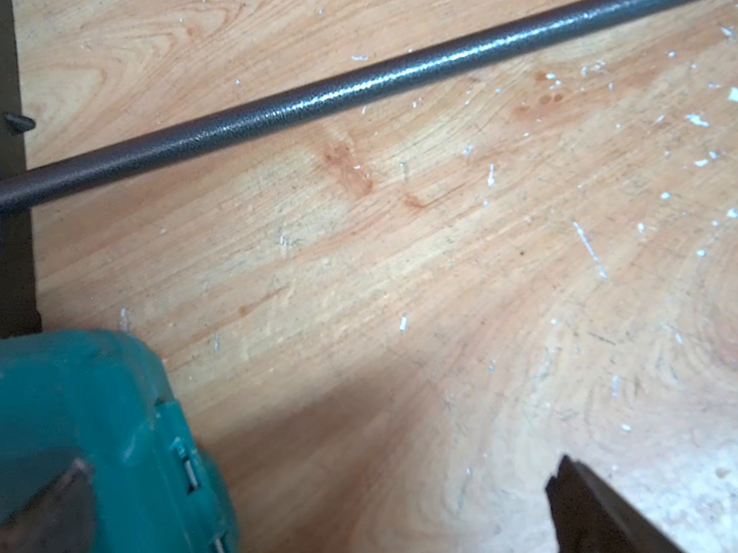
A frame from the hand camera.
<question>Please tell me the depth of point (41, 379) as seen from the camera. Give it in inches.</question>
<answer>About 3.8 in</answer>
<question>Is the separation between point (733, 509) and the camera under 11 in?</question>
<answer>Yes</answer>
<question>Of the two, point (461, 126) and point (564, 437), which is closest to the camera?</question>
<answer>Point (564, 437)</answer>
<question>If you measured from the camera, would point (253, 383) or point (530, 167) be closer?</question>
<answer>Point (253, 383)</answer>
<question>So how far away from us is point (29, 118) in this picture in inches?</question>
<answer>About 6.8 in</answer>
<question>How far is point (41, 379) to point (461, 126) in inches?</question>
<answer>About 6.6 in</answer>
